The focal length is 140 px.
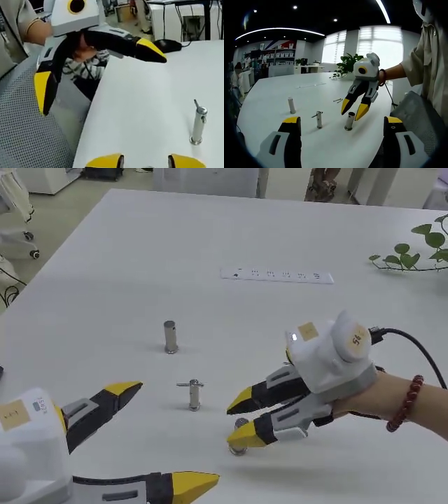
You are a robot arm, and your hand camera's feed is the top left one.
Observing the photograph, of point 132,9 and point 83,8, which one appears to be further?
point 132,9

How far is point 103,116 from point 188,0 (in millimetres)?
532

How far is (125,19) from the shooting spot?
4.774m

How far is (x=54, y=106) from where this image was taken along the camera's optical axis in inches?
10.20

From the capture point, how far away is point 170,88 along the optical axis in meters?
0.275

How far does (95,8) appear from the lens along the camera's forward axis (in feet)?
0.600

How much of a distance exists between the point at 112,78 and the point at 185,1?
1.424 ft

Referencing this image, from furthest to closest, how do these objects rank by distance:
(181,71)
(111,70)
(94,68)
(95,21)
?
(94,68) → (111,70) → (181,71) → (95,21)

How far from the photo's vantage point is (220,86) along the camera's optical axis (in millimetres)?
231

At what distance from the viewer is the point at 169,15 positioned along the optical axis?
1.681 m

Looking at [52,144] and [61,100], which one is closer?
[52,144]

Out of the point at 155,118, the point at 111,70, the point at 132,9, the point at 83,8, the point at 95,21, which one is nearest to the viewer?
the point at 83,8

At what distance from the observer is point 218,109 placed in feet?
0.620

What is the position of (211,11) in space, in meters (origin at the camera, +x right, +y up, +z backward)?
(1.259, 1.012, -1.388)

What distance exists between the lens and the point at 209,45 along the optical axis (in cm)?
40.1

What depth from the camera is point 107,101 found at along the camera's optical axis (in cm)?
29.7

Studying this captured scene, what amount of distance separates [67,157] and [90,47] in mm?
200

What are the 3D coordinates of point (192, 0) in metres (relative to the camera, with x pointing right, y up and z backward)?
(0.301, 0.347, -0.441)

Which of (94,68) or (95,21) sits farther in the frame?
(94,68)

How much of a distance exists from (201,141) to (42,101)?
0.683 feet

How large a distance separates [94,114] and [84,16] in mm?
181

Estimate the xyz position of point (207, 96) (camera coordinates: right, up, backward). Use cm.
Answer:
(17.7, -2.1, -22.4)

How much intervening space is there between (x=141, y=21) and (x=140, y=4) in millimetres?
467
